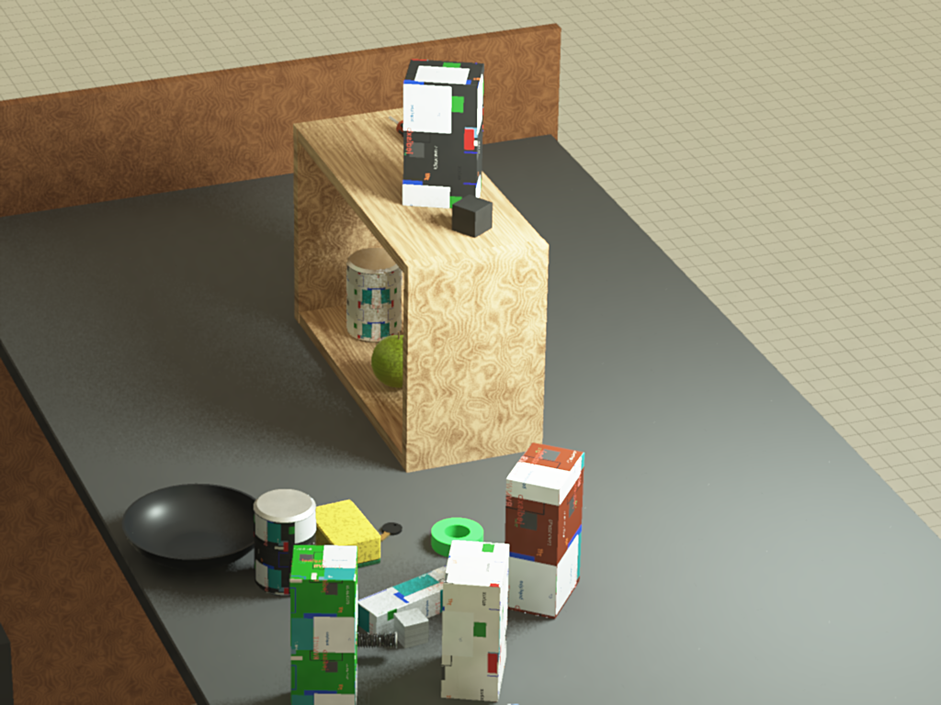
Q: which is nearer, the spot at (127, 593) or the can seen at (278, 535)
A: The can seen at (278, 535).
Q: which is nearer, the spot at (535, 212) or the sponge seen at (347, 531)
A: The sponge seen at (347, 531).
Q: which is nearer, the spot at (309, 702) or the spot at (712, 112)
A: The spot at (309, 702).
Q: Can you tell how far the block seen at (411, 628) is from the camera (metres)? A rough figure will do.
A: Roughly 4.1 metres.
